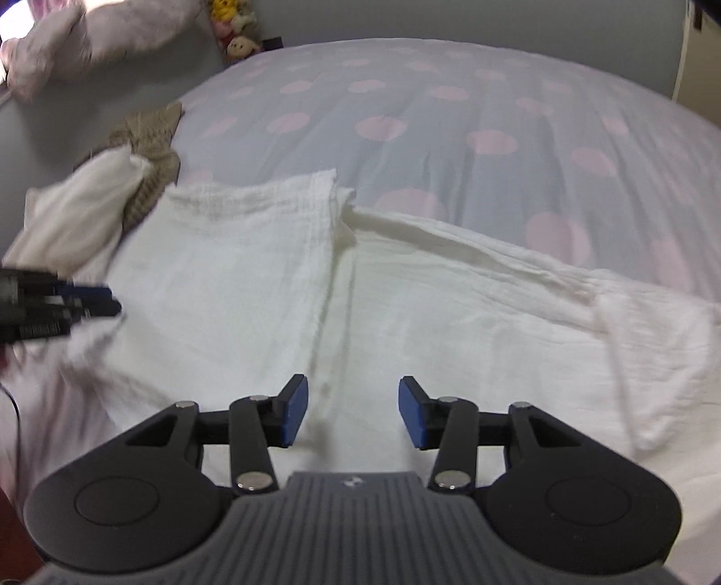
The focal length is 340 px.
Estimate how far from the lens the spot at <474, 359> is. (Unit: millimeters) approx. 210 mm
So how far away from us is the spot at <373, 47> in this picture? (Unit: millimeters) approx. 709 mm
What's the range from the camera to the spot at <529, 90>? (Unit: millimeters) approx. 458 mm
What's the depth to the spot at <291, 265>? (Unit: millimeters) approx. 279 mm
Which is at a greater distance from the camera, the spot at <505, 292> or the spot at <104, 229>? the spot at <104, 229>
